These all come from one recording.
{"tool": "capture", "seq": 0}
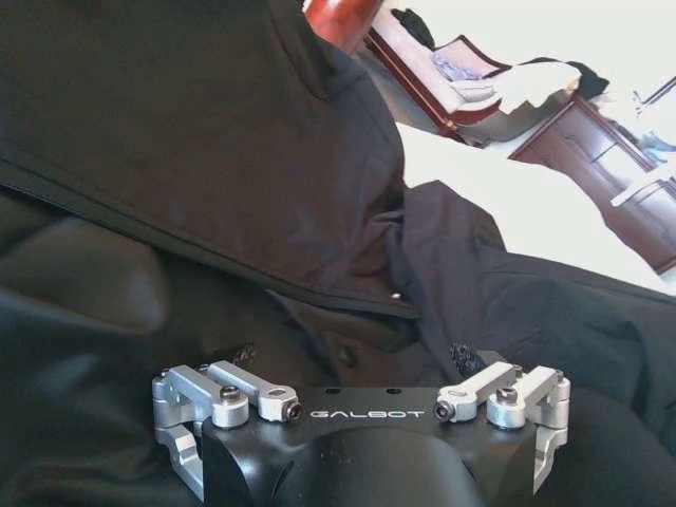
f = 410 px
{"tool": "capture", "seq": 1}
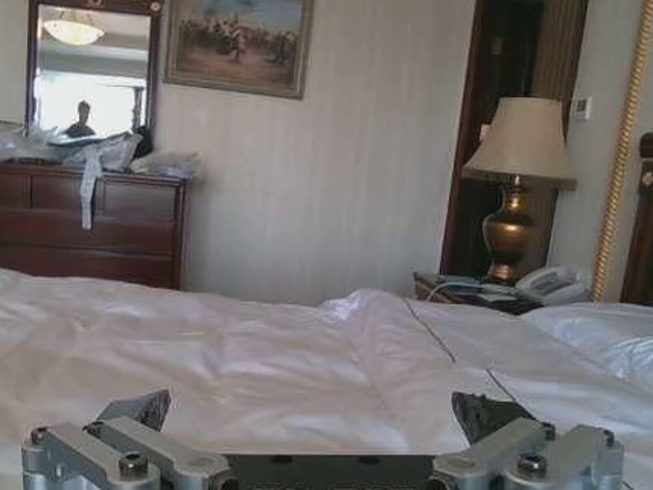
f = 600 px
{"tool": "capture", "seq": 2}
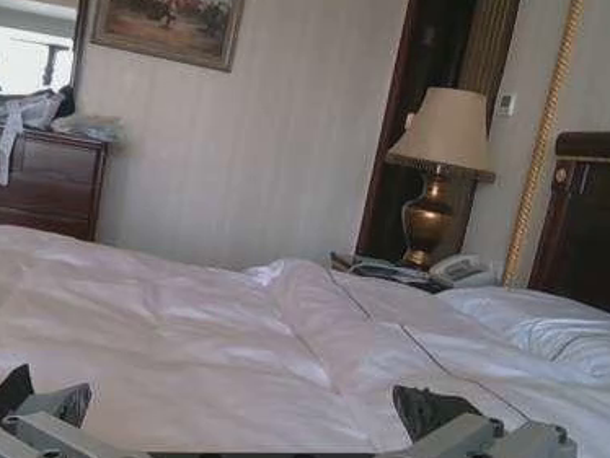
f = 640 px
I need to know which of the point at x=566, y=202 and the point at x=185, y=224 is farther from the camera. point at x=185, y=224
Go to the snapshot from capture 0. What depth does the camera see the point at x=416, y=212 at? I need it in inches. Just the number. 13.2
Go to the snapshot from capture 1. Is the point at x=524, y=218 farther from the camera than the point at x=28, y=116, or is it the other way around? point at x=28, y=116
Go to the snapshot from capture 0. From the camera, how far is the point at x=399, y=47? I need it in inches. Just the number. 123.6
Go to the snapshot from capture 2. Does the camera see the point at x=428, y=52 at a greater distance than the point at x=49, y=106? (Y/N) Y
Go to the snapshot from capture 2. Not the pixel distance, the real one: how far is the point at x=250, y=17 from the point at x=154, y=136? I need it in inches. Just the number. 34.9
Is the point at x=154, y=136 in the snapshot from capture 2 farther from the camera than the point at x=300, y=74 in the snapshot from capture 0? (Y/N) Y
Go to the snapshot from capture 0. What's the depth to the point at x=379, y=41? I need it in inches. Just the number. 127.8
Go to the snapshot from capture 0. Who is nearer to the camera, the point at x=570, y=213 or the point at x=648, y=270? point at x=570, y=213
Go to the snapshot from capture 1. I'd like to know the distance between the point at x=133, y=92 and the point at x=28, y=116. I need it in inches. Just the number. 23.9
